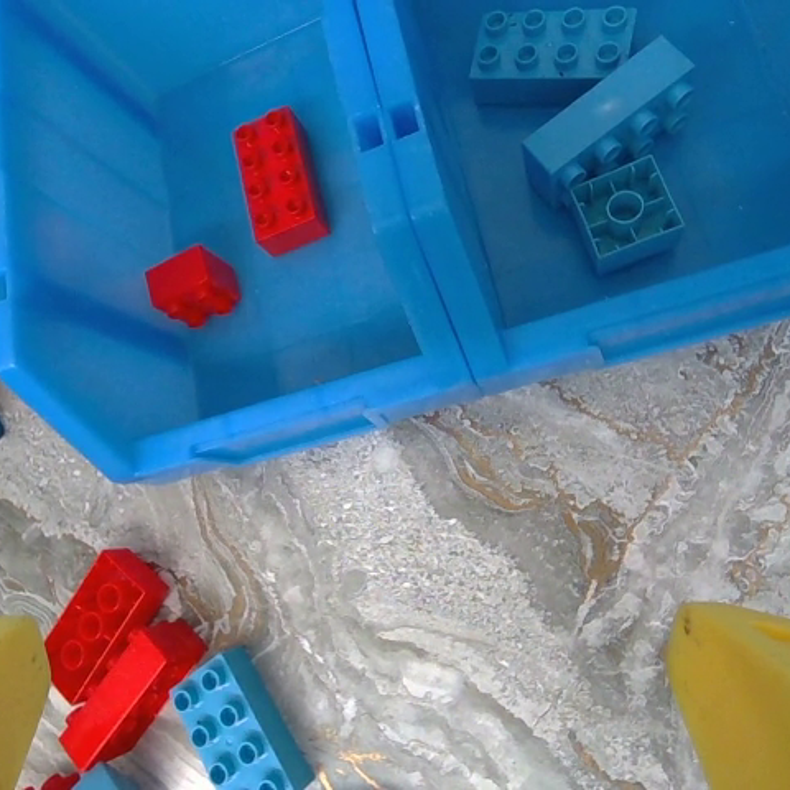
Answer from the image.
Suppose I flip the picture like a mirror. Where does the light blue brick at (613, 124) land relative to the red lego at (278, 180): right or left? left
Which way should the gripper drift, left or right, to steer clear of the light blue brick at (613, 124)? left
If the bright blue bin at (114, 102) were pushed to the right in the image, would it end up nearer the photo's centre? yes
